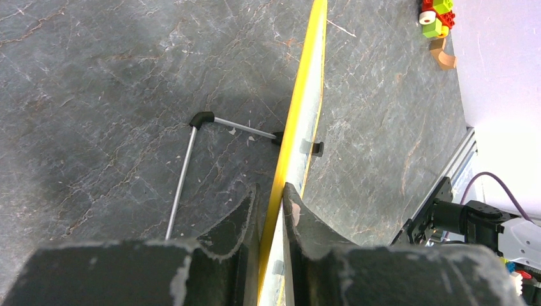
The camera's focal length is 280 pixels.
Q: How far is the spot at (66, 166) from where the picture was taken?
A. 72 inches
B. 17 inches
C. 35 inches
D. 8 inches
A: D
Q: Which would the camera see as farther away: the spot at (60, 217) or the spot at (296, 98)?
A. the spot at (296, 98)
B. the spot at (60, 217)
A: B
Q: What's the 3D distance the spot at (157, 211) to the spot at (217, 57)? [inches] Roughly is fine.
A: 7 inches
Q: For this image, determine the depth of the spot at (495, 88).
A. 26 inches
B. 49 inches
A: A
